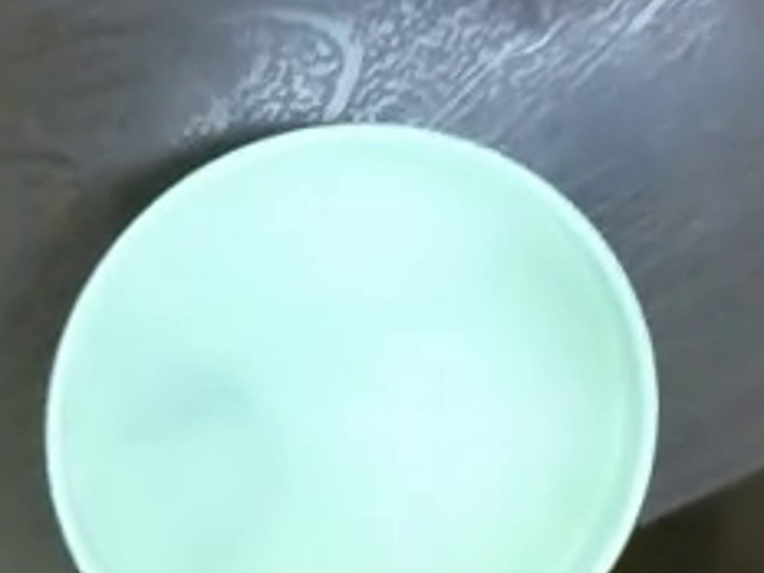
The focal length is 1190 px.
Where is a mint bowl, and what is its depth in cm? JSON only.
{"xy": [354, 416], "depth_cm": 26.3}
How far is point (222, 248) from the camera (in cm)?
22.6
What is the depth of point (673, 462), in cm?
28.9
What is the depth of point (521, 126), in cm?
26.3
